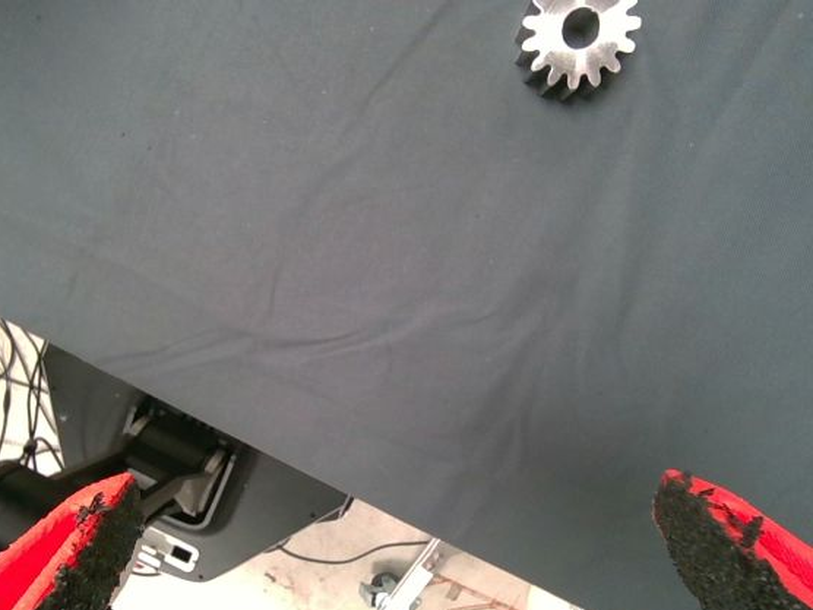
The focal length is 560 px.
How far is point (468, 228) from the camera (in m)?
0.309
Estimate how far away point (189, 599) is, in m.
1.388
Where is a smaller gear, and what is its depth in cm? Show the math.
Location: (571, 40)
Edge pixels: (522, 49), (633, 49)
Size in pixels = 633 - 522 = 111 px
Actual size ~ 4.9 cm
Depth = focal length * actual size / size in pixels = 560 * 4.9 / 111 = 24.7 cm
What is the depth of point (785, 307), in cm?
29.3
